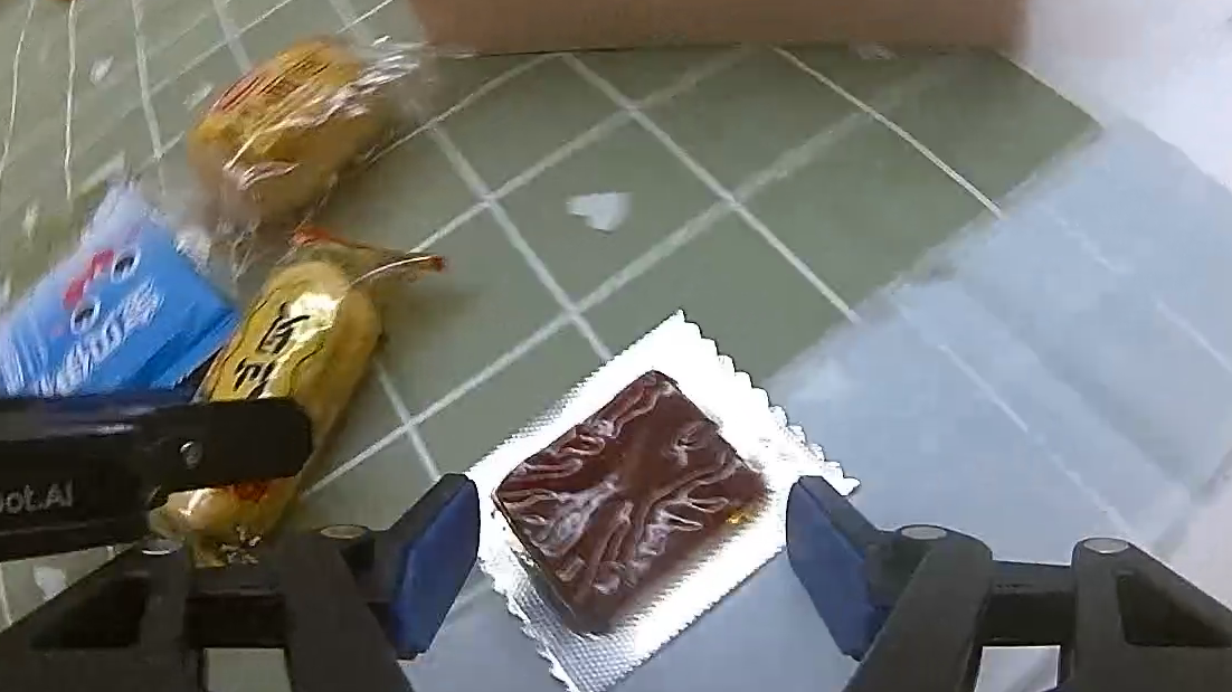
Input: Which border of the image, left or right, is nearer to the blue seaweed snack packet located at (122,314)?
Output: Left
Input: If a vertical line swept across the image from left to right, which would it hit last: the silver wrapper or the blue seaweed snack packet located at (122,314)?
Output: The silver wrapper
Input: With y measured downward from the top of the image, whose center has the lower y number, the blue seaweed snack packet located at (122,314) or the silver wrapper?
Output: The blue seaweed snack packet
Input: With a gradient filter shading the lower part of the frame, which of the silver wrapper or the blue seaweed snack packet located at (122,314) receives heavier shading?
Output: The silver wrapper
